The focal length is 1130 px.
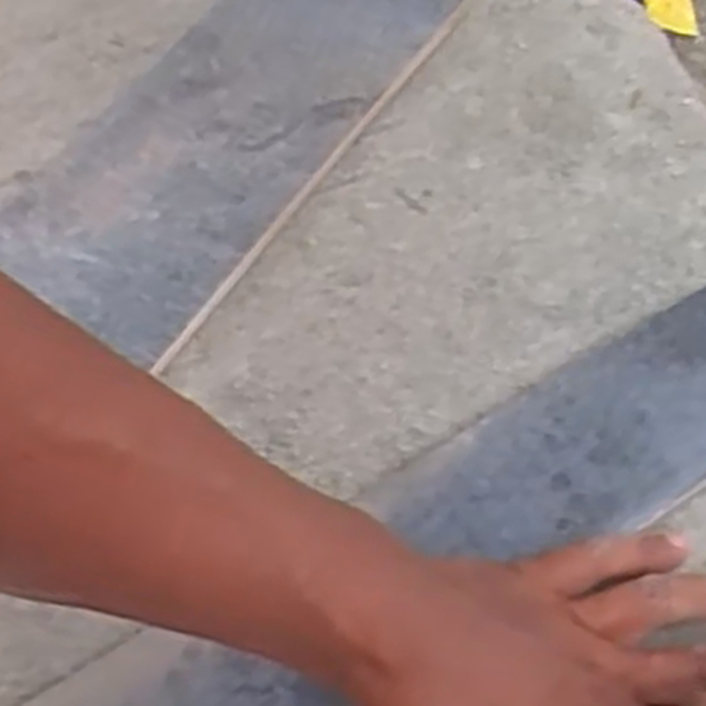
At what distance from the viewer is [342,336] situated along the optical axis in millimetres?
501

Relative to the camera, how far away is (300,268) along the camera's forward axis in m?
0.523

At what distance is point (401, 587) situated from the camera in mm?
340

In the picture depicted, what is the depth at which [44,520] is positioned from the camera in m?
0.295

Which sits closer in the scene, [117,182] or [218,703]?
[218,703]

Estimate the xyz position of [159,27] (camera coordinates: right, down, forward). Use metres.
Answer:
(-0.106, -0.178, 0.615)

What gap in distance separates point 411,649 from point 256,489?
0.065m

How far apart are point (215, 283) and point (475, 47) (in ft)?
0.652

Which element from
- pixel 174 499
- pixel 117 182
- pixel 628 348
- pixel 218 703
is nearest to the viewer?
pixel 174 499

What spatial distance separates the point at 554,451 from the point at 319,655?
15.2 cm

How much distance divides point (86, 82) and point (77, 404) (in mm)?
359

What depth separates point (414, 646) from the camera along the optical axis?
334 millimetres

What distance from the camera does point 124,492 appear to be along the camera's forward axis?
300mm

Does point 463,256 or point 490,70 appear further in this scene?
point 490,70

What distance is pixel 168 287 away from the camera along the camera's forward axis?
50.4 cm

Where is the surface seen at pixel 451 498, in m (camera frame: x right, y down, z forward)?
(0.038, 0.055, 0.442)

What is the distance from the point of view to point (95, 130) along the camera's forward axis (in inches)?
22.40

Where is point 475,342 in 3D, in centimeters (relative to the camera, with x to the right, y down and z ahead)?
(5.3, -0.5, 49.3)

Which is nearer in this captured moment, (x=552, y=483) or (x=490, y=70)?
(x=552, y=483)

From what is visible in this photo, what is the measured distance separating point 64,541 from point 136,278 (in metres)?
0.223

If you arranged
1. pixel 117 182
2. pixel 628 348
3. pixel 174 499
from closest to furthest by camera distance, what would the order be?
pixel 174 499 → pixel 628 348 → pixel 117 182

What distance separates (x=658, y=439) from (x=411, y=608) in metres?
0.153

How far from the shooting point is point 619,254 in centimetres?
50.7
